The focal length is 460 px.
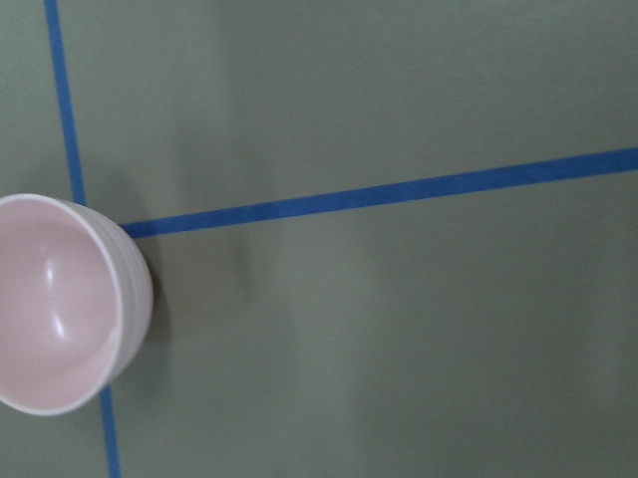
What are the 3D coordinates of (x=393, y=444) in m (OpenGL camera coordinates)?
(0.043, -0.121, -0.267)

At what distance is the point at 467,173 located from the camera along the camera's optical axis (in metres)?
0.246

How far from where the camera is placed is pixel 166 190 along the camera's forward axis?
0.966 ft

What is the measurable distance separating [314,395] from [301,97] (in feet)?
0.582

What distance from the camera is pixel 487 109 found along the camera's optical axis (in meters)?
0.242

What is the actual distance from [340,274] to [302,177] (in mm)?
61

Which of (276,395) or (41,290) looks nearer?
(276,395)

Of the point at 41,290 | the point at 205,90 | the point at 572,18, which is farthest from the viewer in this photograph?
the point at 41,290

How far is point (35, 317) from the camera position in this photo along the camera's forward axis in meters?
0.301

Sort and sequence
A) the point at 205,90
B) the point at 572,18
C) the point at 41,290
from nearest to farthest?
the point at 572,18
the point at 205,90
the point at 41,290

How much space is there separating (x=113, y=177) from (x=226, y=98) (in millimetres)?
97

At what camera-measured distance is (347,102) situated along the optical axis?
26.0 cm

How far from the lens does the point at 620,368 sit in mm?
235

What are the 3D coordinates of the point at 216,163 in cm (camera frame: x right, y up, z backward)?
(-6.3, 4.5, -28.3)

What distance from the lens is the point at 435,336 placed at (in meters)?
0.256

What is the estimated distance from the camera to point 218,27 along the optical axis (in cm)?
27.6

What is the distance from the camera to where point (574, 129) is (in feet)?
0.759

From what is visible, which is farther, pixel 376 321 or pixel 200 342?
pixel 200 342

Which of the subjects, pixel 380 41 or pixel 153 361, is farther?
pixel 153 361

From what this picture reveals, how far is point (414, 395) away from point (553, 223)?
0.121m

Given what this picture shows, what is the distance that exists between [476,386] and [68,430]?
287mm

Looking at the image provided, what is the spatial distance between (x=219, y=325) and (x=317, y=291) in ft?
0.226

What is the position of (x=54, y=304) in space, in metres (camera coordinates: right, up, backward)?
(-0.176, -0.045, -0.305)
